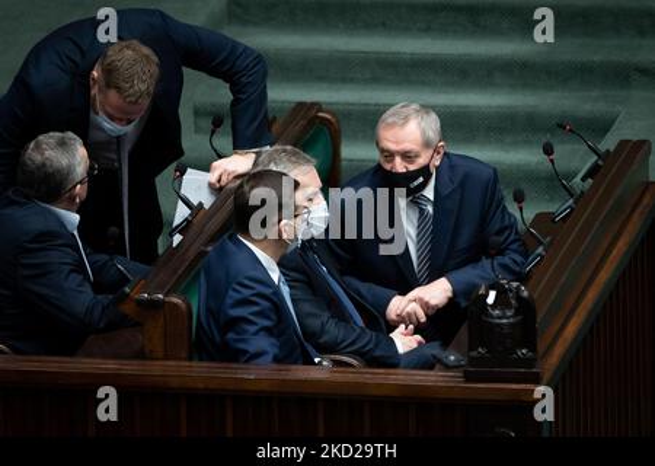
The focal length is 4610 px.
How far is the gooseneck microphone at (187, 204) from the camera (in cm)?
1338.3
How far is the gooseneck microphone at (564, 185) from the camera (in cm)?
1372.7
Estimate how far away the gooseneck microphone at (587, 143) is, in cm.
1379.7
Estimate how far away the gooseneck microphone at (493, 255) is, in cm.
1304.7
